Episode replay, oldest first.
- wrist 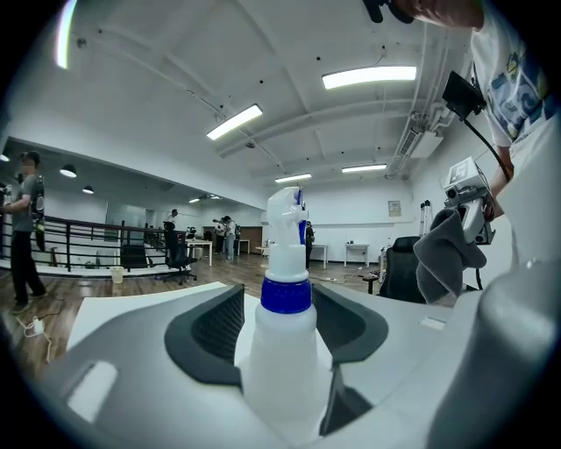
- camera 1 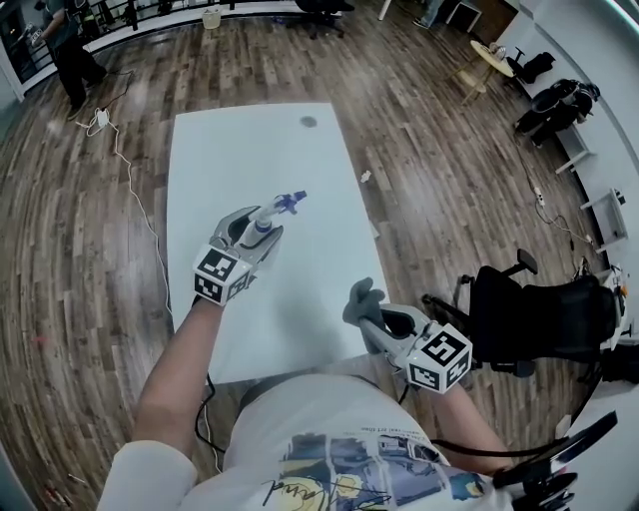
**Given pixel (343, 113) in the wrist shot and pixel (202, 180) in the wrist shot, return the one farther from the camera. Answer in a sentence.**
Between pixel (343, 113) in the wrist shot and pixel (202, 180) in the wrist shot, the one lying at greater depth is pixel (202, 180) in the wrist shot.

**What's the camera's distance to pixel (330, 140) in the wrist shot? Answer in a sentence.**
Pixel (330, 140) in the wrist shot sits 2.94 meters from the camera.

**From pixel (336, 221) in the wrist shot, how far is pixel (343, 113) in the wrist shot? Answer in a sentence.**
A straight line from pixel (336, 221) in the wrist shot to pixel (343, 113) in the wrist shot would be 3.28 meters long.

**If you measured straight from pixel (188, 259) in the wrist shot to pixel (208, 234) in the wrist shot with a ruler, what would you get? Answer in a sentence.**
The straight-line distance between pixel (188, 259) in the wrist shot and pixel (208, 234) in the wrist shot is 3.35 meters.

